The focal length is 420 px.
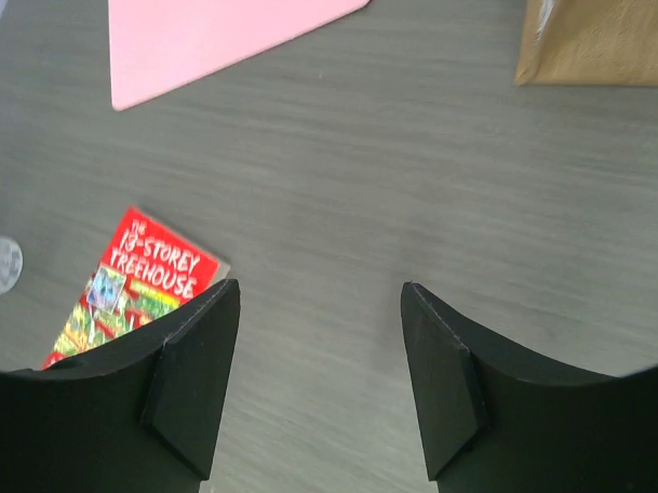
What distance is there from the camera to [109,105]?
0.479 meters

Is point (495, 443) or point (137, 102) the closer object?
point (495, 443)

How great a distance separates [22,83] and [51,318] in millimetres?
319

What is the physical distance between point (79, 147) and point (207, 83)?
177 mm

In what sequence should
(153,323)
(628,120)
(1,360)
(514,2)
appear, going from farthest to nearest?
(1,360)
(514,2)
(628,120)
(153,323)

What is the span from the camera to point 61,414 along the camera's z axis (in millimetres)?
52

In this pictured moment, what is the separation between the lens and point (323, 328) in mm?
347

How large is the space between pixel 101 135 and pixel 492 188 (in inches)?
16.54

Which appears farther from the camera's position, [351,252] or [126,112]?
[126,112]

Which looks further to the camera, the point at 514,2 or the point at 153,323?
the point at 514,2

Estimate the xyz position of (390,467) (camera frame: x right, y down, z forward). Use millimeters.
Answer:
(45, 163, 311)

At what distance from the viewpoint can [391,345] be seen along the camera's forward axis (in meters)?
0.328

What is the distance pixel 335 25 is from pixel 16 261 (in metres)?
0.435

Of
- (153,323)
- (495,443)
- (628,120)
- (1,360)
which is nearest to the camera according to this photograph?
(495,443)

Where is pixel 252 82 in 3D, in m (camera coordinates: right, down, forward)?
(-0.076, -0.163, 0.419)

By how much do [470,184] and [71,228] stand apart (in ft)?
1.367

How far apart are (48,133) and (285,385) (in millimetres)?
425

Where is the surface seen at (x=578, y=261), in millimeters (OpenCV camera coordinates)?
(176, 10, 297)

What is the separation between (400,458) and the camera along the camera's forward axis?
12.22 inches

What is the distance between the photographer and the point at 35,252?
47.4cm

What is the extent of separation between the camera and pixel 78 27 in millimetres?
525

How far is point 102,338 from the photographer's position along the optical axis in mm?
398

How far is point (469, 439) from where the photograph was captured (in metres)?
0.079
